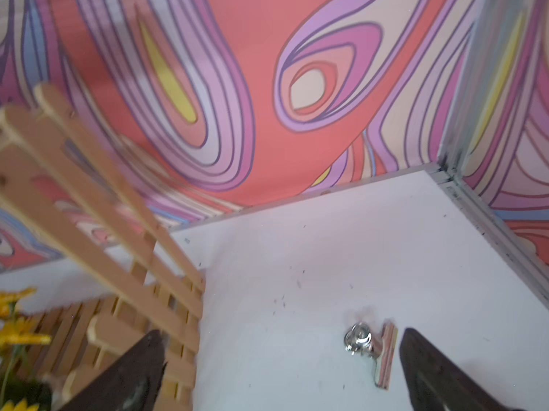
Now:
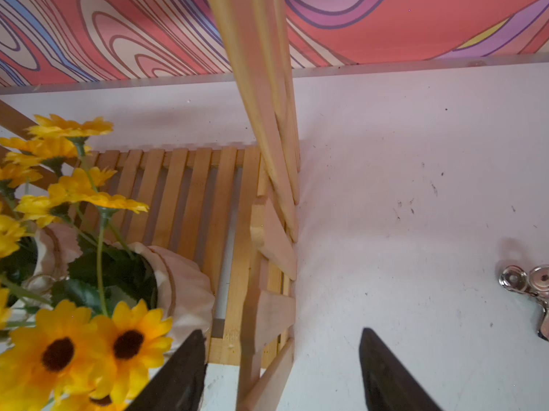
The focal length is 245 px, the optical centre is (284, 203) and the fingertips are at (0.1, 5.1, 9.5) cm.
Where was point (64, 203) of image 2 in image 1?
out of view
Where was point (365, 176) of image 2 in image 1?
[252, 285]
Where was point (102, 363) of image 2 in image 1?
out of view
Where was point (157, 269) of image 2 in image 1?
[54, 390]
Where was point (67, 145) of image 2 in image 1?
[4, 308]
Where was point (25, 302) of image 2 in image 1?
out of view
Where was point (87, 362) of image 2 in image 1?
out of view
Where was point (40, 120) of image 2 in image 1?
out of view
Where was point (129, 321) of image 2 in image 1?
out of view
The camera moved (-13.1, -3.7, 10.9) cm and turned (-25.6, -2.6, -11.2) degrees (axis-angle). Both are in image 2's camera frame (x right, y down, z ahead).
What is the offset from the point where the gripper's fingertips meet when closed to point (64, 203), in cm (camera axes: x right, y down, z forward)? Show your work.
Same point in image 1: out of view, so can't triangulate
Depth ~ 16.1 cm
Right of the camera = (x - centre x) * depth / focal length = (64 - 284) * 16.1 / 245 = -14.5 cm
Down from the camera = (y - centre y) * depth / focal length = (203 - 203) * 16.1 / 245 = 0.0 cm
From the fingertips = (right, down, depth) - fingertips = (-14.5, 0.0, 16.1) - (0.1, 5.1, 9.5) = (-14.6, -5.1, 6.6) cm
Between the fingers? no
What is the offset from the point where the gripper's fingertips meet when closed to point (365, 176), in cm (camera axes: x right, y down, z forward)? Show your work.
Same point in image 1: (252, 285)
Lens distortion: small
With the camera's turn undone = (252, 285) rotated by (25.6, 2.6, 11.2) degrees = (260, 167)
Parallax in x = 260 - 365 = -105 px
Pixels from centre = 260 - 284 = -24 px
Depth = (focal length * move right - pixels from centre * move ahead) / parallax = (245 * (-13.1) - (-24) * 10.9) / (-105) = (-3209.5 - (-261.6)) / (-105) = -2947.9 / (-105) = 28.1 cm
Right of the camera ~ 9.3 cm
Down from the camera ~ -2.8 cm
From the fingertips = (right, down, depth) - fingertips = (9.3, -2.8, 28.1) - (0.1, 5.1, 9.5) = (9.2, -7.9, 18.6) cm
Between the fingers? no
